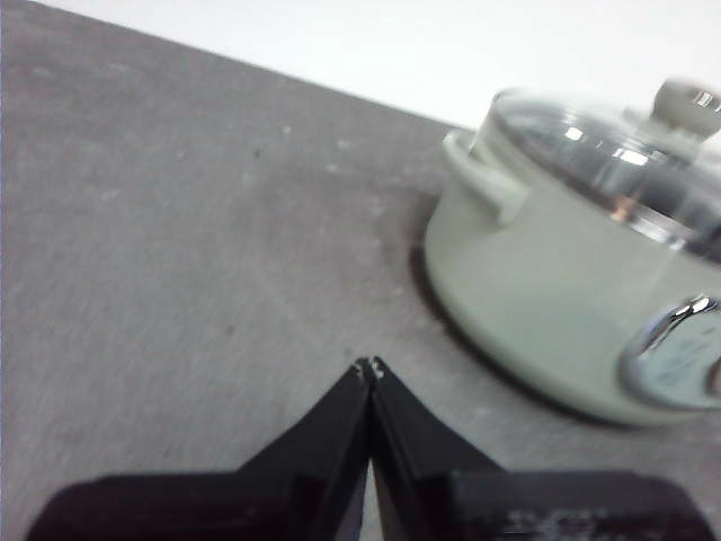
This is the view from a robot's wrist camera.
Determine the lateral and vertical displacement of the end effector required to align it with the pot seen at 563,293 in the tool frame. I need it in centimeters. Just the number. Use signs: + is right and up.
[11.0, -4.2]
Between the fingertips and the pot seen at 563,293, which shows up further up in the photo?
the pot seen at 563,293
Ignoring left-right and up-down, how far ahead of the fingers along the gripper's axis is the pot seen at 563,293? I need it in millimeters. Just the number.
153
